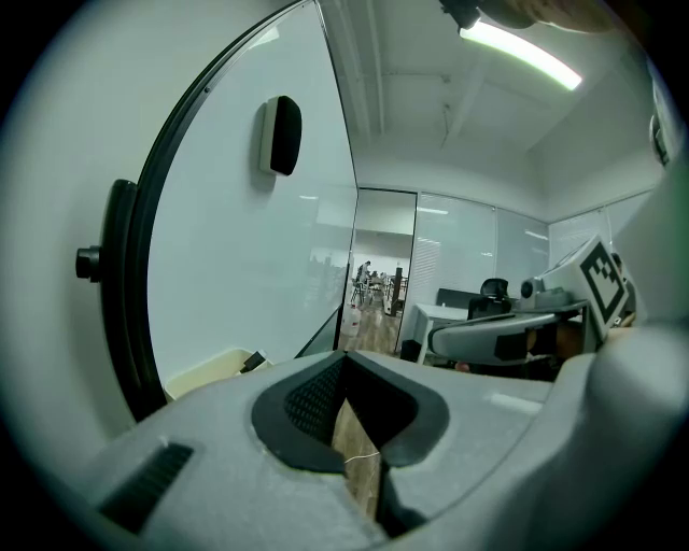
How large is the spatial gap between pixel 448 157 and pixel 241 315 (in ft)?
10.55

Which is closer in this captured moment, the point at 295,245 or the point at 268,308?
the point at 268,308

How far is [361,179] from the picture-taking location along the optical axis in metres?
2.31

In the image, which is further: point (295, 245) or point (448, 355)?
point (295, 245)

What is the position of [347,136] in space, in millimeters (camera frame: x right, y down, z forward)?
(9, -608, 591)

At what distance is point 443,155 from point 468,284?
2.08 meters

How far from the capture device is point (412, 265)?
7.045ft

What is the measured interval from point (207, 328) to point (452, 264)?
8.279 ft

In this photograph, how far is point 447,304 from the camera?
6.602 feet

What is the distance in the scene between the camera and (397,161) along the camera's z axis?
7.211 ft

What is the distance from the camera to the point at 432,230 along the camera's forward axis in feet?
6.89

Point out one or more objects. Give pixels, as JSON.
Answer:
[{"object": "long strip light", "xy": [522, 52]}]

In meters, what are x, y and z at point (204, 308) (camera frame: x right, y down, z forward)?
(-0.157, 0.039, 0.146)

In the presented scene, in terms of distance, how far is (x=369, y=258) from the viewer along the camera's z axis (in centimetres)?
282.6

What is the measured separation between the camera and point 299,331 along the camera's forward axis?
44.2 centimetres

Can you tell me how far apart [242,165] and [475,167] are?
327.7cm

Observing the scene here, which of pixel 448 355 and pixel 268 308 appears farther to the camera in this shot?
pixel 268 308

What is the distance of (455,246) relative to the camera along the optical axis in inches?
79.87
